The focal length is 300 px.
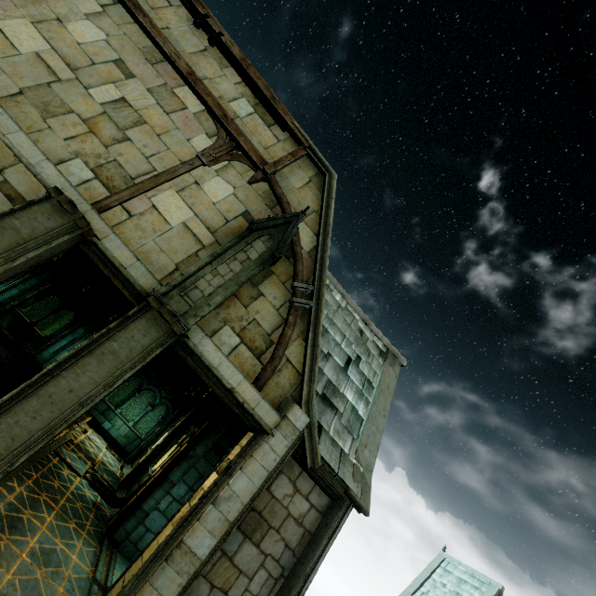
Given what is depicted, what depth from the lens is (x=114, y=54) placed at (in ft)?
22.7

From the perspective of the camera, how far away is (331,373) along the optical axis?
8320 millimetres

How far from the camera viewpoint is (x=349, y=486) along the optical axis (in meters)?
6.70

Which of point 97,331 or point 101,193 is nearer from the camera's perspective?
point 101,193

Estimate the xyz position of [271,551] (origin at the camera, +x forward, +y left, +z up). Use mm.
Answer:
(5957, 531, -5073)

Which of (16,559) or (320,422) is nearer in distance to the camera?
(16,559)

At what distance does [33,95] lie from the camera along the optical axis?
5.93 meters

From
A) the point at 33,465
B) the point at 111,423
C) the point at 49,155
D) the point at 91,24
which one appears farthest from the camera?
the point at 111,423

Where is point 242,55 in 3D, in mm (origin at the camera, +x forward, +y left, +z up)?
(8398, 1562, 6837)

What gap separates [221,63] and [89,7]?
3034 mm

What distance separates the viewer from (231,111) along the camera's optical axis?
7992mm

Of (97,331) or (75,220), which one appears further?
(97,331)

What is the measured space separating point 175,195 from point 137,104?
2333 mm

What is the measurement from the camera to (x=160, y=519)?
8047mm

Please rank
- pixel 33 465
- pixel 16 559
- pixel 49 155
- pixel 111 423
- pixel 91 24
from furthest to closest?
1. pixel 111 423
2. pixel 33 465
3. pixel 91 24
4. pixel 49 155
5. pixel 16 559

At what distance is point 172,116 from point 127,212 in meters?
2.84

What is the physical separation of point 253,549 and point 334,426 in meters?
3.00

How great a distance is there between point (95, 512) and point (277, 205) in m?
9.83

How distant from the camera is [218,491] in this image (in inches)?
213

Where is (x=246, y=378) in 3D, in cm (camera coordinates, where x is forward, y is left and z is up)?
(609, 106, -165)

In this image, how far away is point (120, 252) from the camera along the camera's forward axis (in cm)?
566

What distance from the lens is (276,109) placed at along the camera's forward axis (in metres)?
8.48

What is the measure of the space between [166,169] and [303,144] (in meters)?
3.98
